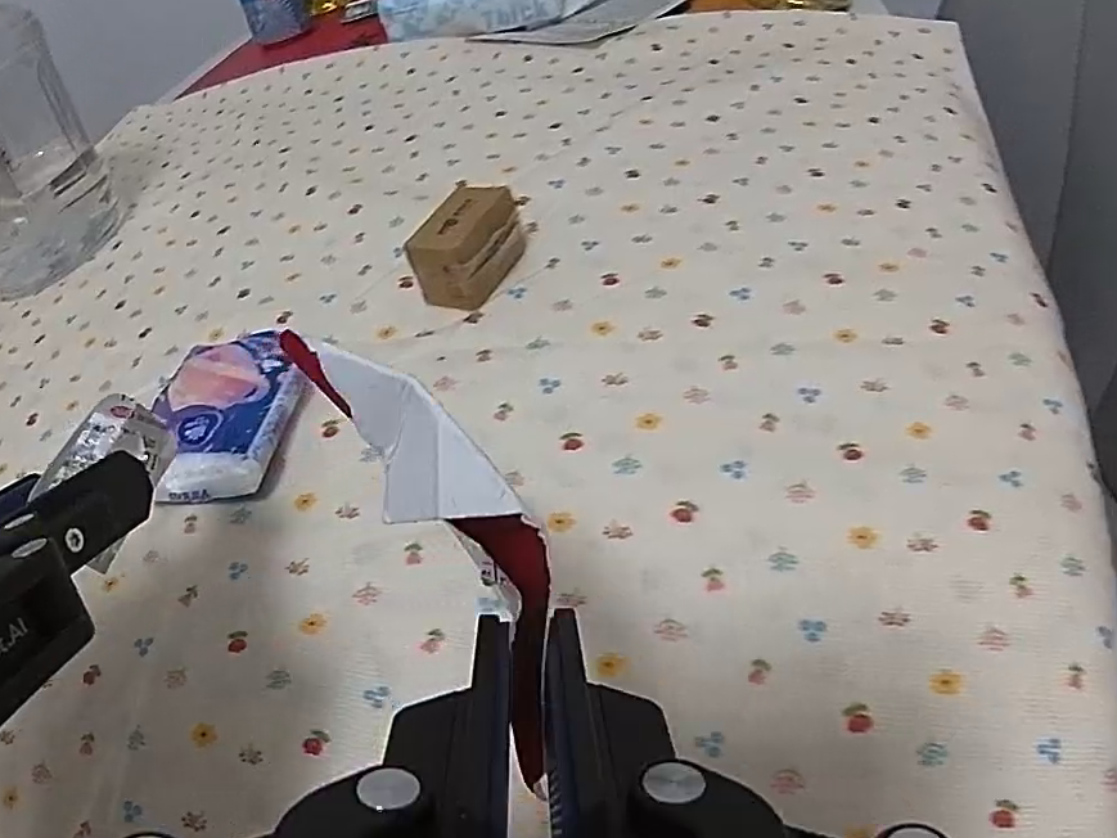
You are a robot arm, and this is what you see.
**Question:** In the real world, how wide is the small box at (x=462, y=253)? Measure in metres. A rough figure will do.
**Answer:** 0.04 metres

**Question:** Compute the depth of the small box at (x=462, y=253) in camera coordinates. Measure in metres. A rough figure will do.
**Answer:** 0.30 metres

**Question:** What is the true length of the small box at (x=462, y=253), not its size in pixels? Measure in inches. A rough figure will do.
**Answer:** 2 inches

